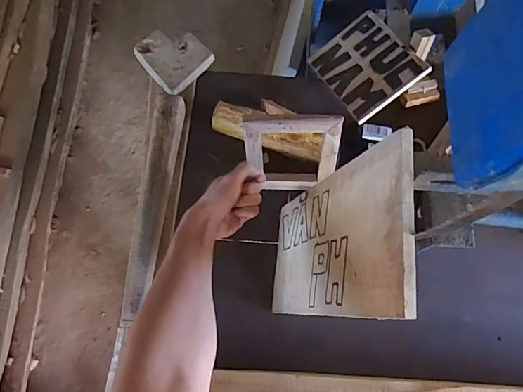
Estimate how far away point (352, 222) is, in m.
0.516
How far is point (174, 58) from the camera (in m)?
0.742
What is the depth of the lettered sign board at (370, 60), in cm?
74.9
